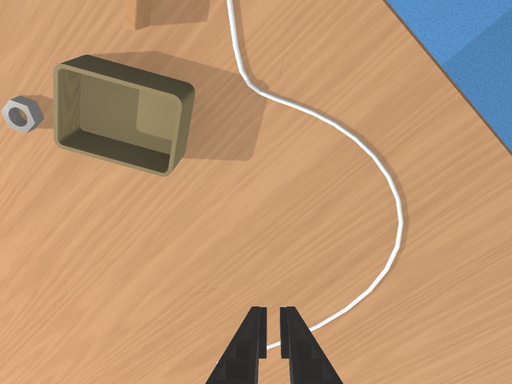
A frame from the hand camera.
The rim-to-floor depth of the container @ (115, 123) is 3.3 centimeters.
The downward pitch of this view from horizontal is 61°.
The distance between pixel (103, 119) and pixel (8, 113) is 7.8 centimeters.
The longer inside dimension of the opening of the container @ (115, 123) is 8.9 centimeters.
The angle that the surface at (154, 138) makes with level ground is 0°.
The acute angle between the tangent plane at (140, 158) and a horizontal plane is 90°.
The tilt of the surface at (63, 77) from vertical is 0°.
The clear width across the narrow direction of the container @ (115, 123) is 6.1 centimeters.
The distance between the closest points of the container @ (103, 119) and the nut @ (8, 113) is 3.0 centimeters.
